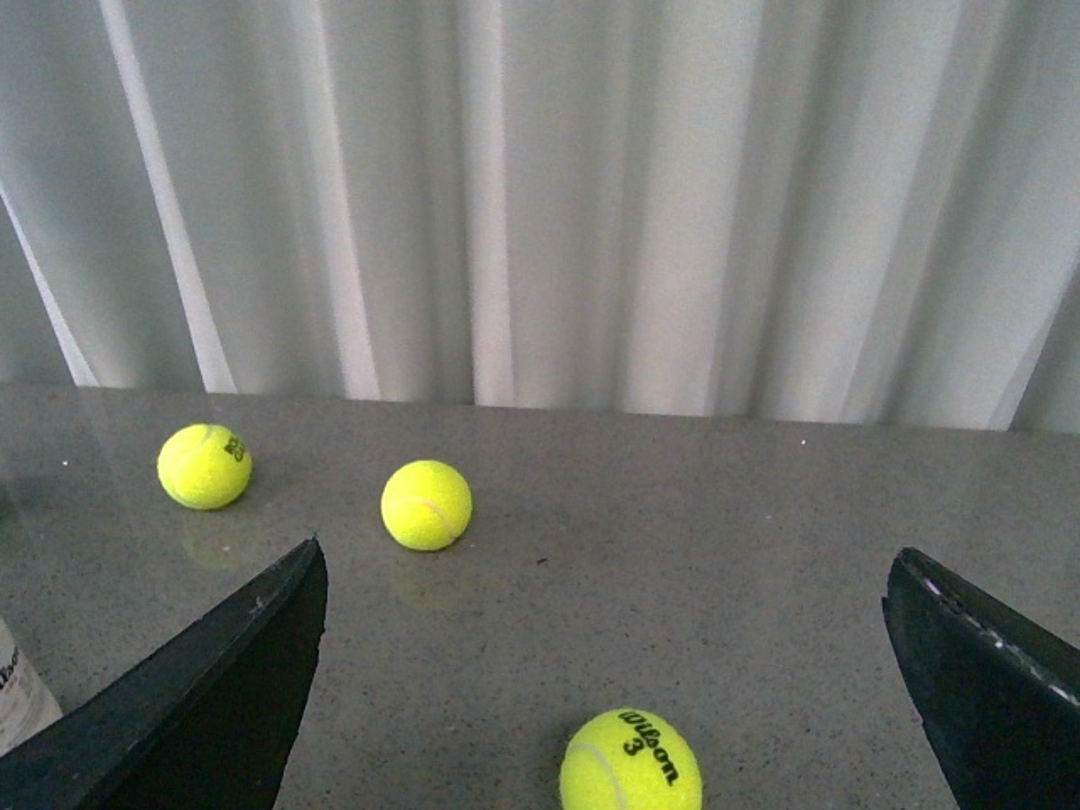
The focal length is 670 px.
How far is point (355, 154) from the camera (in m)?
0.573
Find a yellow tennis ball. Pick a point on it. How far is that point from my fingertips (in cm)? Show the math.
Where the fingertips would meet: pixel (593, 564), depth ≈ 10.0 cm
Yellow tennis ball: pixel (628, 760), depth ≈ 29.6 cm
Forward = object depth - fingertip depth = 29.6 - 10.0 = 19.6 cm
Right of the fingertips ≈ 3.1 cm
Down from the fingertips ≈ 13.1 cm
Total distance = sqrt(forward^2 + right^2 + down^2) = sqrt(19.6^2 + 3.1^2 + 13.1^2) = 23.8 cm
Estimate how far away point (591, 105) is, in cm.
57.1
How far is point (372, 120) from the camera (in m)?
0.565
